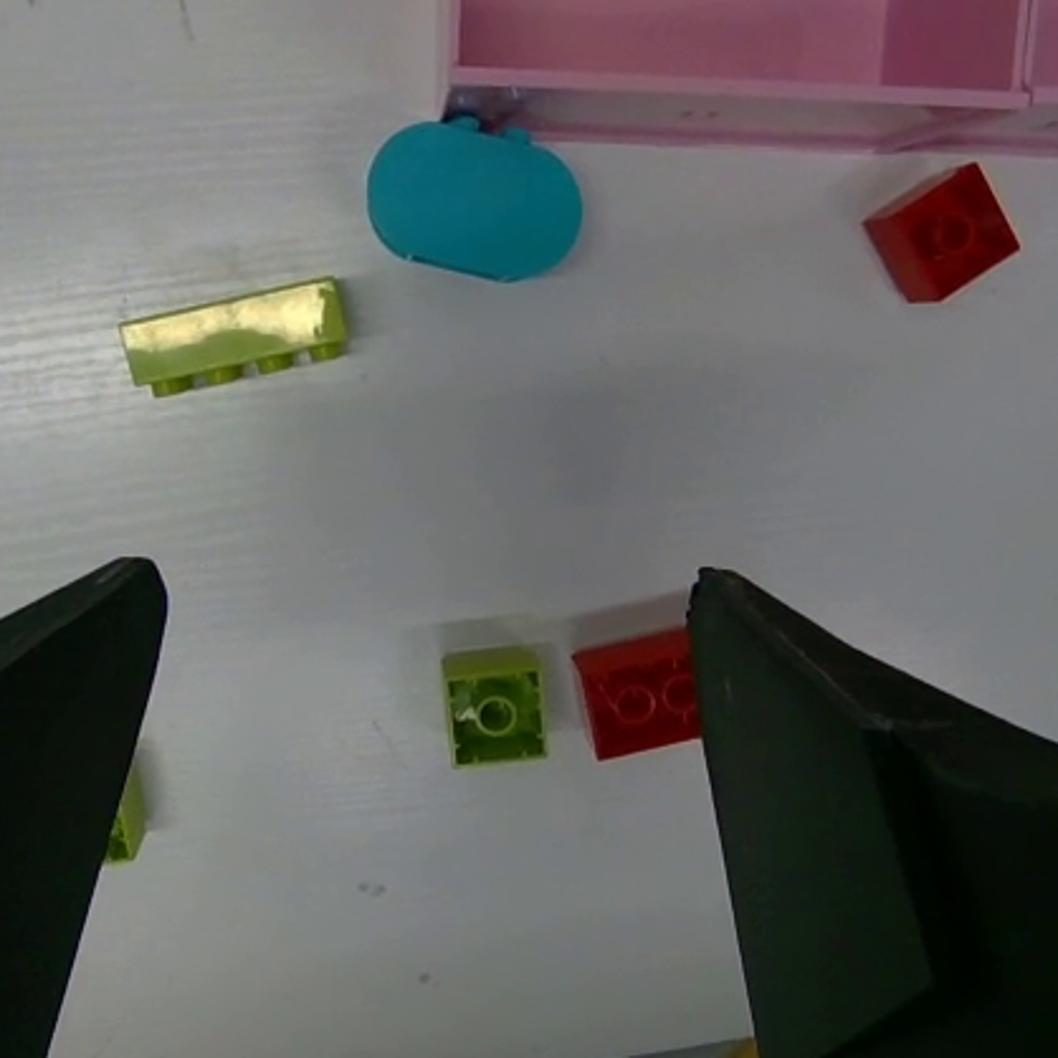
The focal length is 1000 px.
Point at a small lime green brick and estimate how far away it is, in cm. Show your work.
Position in the image: (489, 687)
Opposite edges: (489, 652), (499, 760)
Span in the image = sqrt((499 - 489)**2 + (760 - 652)**2) = 108 px
Physical span ~ 3.5 cm
Depth = focal length * physical span / span in the image = 1000 * 3.5 / 108 = 32.4 cm
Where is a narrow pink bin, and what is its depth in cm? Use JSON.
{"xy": [839, 3], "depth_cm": 31.5}
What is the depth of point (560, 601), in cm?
33.9
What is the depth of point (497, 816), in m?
0.349
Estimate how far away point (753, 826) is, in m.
0.114
